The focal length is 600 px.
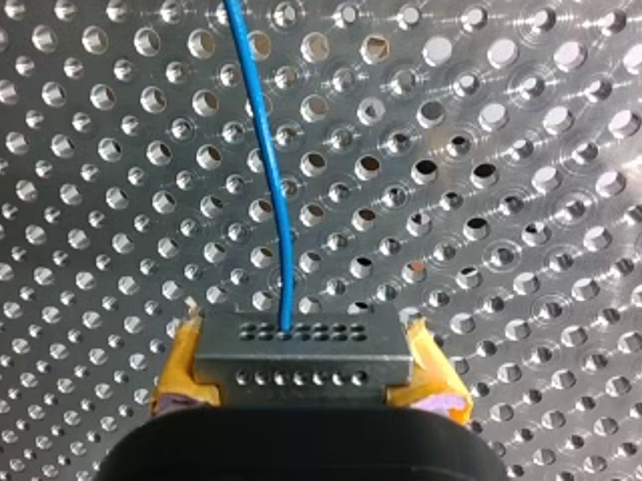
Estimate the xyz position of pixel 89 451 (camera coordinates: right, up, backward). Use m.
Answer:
(-0.120, -0.109, -0.305)

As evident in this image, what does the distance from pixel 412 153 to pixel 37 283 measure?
17.5 cm

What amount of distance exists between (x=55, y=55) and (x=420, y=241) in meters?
0.152

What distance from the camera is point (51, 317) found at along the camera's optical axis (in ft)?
0.902

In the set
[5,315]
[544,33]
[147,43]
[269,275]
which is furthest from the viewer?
[5,315]

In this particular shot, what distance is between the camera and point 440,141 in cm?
21.1

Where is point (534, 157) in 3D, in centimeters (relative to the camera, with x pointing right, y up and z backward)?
(7.2, 2.8, -20.8)

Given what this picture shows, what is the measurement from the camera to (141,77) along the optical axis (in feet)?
0.720

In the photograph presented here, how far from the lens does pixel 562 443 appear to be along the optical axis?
25.3 cm

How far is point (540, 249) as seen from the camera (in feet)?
0.724

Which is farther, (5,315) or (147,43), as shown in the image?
(5,315)

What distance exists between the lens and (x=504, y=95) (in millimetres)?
202

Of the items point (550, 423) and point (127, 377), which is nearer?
point (550, 423)

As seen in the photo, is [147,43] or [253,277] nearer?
[147,43]

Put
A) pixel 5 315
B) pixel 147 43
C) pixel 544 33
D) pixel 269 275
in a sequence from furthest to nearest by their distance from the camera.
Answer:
pixel 5 315
pixel 269 275
pixel 147 43
pixel 544 33

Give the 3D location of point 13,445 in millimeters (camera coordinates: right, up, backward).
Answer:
(-164, -110, -314)

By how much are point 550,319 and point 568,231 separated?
3.6cm

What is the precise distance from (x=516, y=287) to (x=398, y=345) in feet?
0.415

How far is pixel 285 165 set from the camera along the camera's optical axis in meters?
0.224

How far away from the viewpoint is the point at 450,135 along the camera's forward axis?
0.688 ft

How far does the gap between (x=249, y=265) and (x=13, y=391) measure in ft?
0.505

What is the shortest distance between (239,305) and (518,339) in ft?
0.368

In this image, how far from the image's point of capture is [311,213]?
0.765 ft
